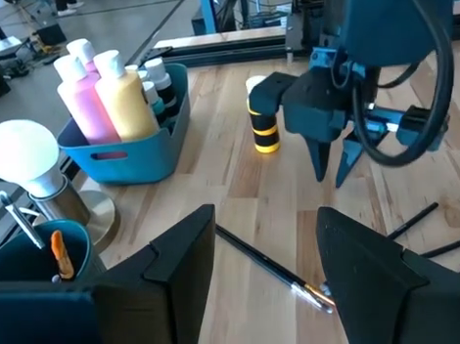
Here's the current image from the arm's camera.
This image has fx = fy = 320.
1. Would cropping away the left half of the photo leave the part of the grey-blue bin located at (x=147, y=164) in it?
no
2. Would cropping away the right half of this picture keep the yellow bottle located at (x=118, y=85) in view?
yes
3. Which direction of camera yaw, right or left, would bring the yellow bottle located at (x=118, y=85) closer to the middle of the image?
left
